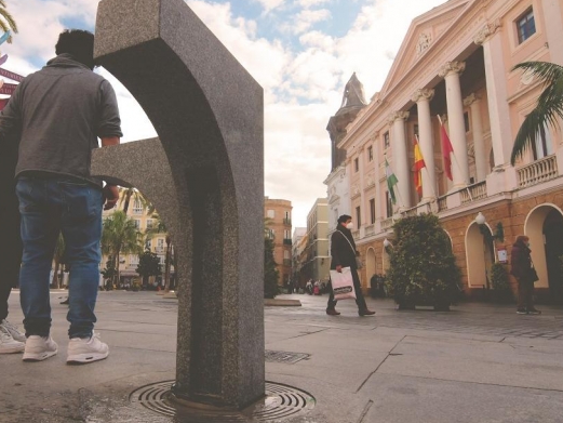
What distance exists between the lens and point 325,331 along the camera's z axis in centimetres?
512

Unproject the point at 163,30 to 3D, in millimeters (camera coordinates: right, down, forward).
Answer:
(-356, -544, 1257)

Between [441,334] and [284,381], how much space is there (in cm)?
358

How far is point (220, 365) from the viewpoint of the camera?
1.70 m

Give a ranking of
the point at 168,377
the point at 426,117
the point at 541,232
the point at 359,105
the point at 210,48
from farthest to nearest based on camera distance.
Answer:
the point at 359,105, the point at 426,117, the point at 541,232, the point at 168,377, the point at 210,48

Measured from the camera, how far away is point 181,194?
5.83 ft

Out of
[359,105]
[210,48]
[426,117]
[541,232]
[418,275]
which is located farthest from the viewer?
[359,105]

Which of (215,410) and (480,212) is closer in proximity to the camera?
(215,410)

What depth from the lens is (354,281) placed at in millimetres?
7878

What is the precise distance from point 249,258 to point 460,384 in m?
1.37

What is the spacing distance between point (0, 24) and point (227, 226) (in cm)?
1796

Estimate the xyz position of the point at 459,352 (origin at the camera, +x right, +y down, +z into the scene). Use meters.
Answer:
(1.41, 1.13, 3.69)

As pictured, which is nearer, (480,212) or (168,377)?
(168,377)

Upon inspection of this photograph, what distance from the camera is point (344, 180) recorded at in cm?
4818

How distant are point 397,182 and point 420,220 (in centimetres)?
1644

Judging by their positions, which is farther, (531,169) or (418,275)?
(531,169)

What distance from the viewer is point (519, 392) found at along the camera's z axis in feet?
7.27

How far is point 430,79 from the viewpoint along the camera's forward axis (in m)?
25.3

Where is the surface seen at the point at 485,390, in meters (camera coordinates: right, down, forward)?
(0.97, 0.86, 2.24)

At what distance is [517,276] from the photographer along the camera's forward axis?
36.0 ft

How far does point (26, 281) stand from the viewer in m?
2.34

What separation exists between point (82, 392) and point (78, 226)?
1.01 metres

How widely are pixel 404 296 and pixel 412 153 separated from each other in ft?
67.6
